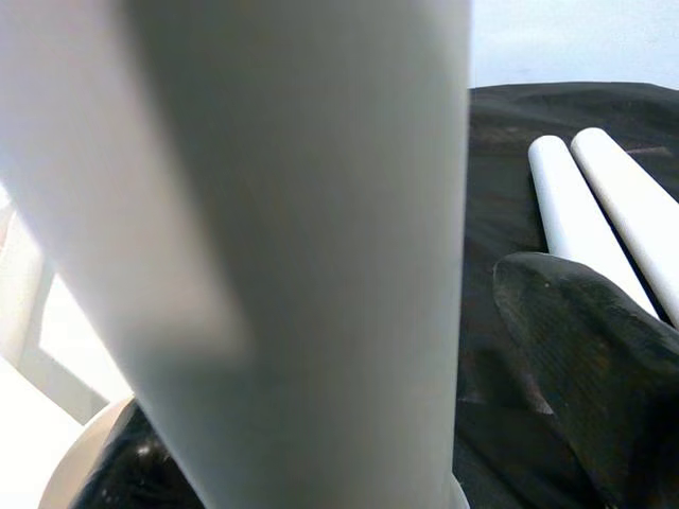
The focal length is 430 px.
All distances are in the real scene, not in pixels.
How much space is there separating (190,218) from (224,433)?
32mm

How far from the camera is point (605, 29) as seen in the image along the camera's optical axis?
392 mm

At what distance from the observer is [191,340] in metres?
0.06

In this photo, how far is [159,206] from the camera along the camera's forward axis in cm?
7.0

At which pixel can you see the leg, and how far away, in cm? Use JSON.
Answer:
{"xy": [298, 233], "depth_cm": 5.8}

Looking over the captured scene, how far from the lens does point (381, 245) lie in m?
0.08

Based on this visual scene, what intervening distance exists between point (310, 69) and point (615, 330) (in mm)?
66

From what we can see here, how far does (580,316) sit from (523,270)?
0.037 feet

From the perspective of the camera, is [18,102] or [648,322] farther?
[18,102]

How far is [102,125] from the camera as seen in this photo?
0.08m

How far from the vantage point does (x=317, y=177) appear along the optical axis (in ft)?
0.22

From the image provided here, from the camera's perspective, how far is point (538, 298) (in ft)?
0.23

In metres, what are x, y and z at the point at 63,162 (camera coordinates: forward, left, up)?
(0.090, 0.059, 0.018)

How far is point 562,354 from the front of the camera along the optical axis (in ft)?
0.23

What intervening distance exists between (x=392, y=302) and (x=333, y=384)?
0.066ft

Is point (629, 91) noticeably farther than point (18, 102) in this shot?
Yes

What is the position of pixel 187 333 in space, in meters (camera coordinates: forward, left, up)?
(0.058, 0.021, -0.011)

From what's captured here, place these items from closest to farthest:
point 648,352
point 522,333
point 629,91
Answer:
point 648,352, point 522,333, point 629,91
